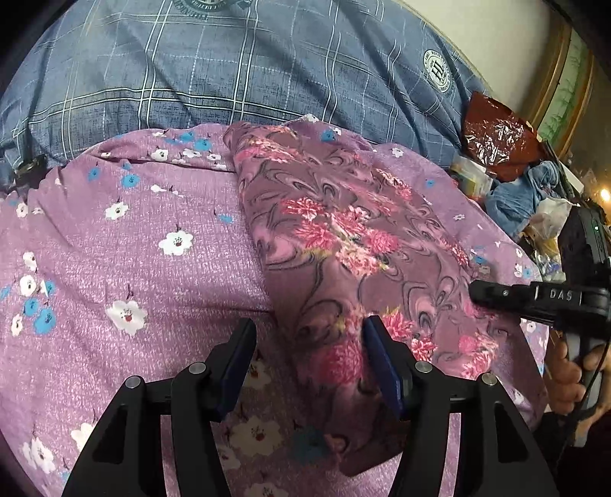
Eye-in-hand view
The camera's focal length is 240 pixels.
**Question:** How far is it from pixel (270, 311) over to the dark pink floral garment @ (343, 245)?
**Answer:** 6.2 centimetres

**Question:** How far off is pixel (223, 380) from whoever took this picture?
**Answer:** 7.1 centimetres

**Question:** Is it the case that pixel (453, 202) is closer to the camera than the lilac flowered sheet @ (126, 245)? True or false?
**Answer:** False

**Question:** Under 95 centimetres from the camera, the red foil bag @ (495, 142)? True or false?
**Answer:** True

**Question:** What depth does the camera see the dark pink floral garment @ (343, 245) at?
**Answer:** 14.4 centimetres

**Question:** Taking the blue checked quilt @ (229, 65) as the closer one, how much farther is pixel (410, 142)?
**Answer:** 21.1 centimetres

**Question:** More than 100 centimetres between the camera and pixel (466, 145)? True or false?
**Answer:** False

